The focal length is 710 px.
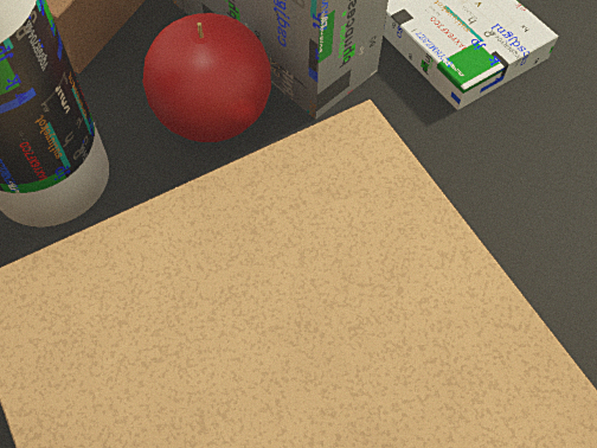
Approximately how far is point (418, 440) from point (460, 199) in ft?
0.553

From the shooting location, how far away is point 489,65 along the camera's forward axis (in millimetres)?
468

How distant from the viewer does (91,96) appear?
482 millimetres

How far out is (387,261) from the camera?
1.222 feet

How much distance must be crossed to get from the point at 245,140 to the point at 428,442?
226 mm

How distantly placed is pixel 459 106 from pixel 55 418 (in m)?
0.312

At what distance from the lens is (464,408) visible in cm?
33.6

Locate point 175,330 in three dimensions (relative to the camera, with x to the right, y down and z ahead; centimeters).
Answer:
(-6.1, 5.3, 35.3)

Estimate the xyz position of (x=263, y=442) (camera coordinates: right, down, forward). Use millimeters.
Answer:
(-16, 100, 327)

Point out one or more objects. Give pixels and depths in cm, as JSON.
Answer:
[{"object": "box", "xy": [302, 382], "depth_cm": 34.1}]

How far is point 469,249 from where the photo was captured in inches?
14.82

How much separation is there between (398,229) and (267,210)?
2.79 inches

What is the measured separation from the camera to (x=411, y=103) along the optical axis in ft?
1.579

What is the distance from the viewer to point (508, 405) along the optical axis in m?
0.337

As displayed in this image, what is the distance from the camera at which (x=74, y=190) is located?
415 millimetres
